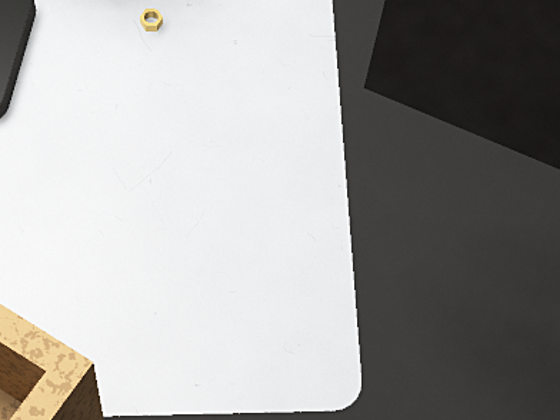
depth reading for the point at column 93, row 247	56.8 cm
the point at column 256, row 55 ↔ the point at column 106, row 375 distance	17.6 cm
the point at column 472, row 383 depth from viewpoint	55.2 cm
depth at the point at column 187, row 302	55.9 cm
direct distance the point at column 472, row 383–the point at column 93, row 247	17.6 cm
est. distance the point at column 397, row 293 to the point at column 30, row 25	21.6 cm
